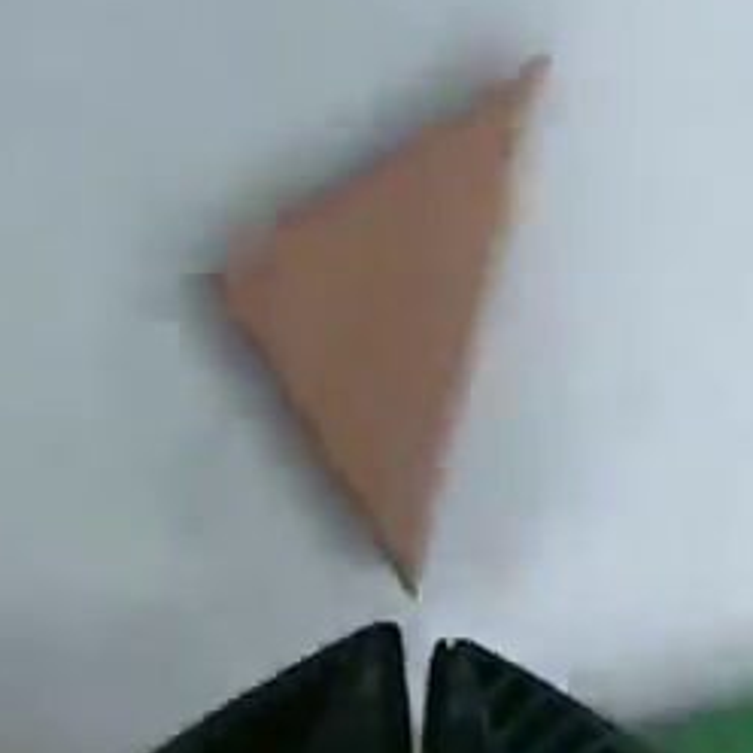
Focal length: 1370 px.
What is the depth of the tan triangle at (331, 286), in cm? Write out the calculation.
Real size ≈ 2.4 cm
Edges: (224, 260), (478, 324)
Apparent size = √((478 - 224)² + (324 - 260)²) = 262 px
Distance = focal length × real size / apparent size = 1370 × 2.4 / 262 = 12.5 cm
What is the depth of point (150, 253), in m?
0.126
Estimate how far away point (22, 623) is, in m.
0.133
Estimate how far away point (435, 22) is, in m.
0.122
